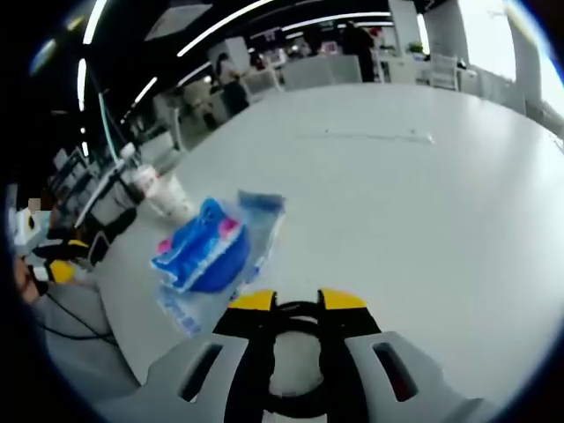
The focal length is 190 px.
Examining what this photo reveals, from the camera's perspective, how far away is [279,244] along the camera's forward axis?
0.22 m

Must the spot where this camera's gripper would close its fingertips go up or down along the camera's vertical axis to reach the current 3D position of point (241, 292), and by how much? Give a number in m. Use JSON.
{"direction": "down", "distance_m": 0.038}

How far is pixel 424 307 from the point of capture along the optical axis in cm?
11.8

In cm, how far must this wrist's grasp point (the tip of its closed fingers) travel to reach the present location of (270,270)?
7.9

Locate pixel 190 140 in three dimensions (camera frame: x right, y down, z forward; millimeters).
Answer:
(-2086, -1385, 3352)

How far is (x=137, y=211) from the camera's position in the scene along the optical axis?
1.412 feet

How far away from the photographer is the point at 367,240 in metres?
0.19

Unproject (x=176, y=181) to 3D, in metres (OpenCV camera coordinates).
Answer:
(-0.193, -0.042, 0.275)

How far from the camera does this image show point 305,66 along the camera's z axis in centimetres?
82.6

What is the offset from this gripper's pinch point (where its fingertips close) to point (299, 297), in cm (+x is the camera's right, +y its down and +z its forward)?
(-0.3, 3.3, 3.9)

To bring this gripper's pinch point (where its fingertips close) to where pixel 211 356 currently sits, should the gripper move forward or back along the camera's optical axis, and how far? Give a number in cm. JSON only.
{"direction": "back", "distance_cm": 8.2}

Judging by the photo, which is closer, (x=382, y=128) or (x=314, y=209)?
(x=314, y=209)

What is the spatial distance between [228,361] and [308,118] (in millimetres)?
537

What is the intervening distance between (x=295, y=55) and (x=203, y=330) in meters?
3.65

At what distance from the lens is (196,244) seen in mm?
213

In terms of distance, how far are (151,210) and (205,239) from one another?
1.034 ft

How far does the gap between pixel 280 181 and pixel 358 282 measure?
7.97 inches

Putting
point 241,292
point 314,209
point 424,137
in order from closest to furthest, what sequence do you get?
1. point 241,292
2. point 314,209
3. point 424,137

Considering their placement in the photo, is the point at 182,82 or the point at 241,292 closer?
the point at 241,292

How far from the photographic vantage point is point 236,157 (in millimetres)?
429

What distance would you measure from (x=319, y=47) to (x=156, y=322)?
10.168 feet

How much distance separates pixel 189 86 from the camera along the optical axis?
10.334 feet

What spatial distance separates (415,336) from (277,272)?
156mm

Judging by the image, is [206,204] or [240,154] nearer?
[206,204]

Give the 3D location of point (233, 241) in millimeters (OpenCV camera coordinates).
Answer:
(-69, 43, 217)

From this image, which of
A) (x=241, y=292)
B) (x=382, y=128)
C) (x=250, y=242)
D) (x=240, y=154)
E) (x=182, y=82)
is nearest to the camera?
(x=241, y=292)

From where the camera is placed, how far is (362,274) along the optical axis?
16.4 centimetres
